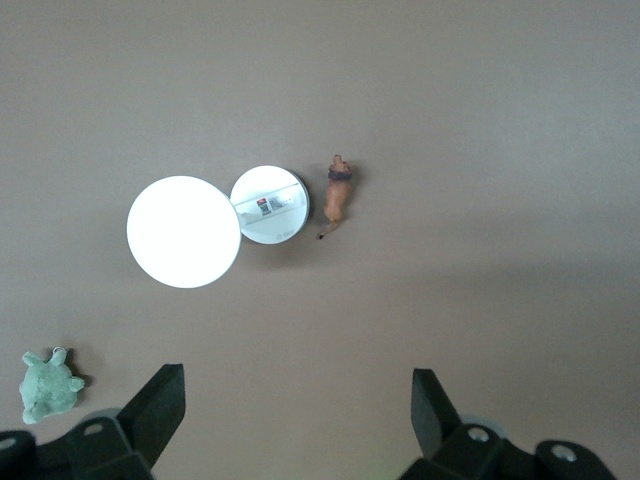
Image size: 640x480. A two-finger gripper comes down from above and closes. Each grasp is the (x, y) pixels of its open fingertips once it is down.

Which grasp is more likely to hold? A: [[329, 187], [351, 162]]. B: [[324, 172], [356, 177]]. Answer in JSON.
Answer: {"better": "B", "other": "slips"}

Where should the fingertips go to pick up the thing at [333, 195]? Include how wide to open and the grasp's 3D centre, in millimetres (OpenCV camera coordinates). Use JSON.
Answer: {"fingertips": [[320, 186], [355, 191]], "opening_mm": 50, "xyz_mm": [22, -79, 559]}

